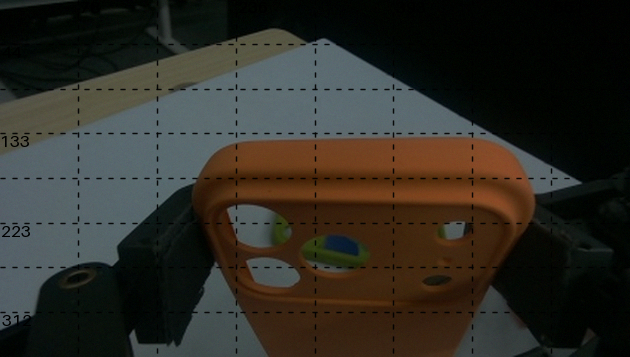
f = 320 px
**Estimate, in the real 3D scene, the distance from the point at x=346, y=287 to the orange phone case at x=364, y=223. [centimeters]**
2.5

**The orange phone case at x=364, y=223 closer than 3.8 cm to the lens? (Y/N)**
N.

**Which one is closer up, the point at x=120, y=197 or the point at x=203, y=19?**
point at x=120, y=197

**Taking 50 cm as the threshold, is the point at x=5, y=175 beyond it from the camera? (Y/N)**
N.

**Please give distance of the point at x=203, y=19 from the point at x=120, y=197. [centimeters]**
203.6

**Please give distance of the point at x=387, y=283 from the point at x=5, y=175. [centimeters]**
31.1

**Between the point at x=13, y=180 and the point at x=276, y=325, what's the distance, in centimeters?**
27.2

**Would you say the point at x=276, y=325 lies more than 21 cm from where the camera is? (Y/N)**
N.

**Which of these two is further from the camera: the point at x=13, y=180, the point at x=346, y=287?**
point at x=13, y=180

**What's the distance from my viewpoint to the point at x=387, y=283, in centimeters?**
8.0

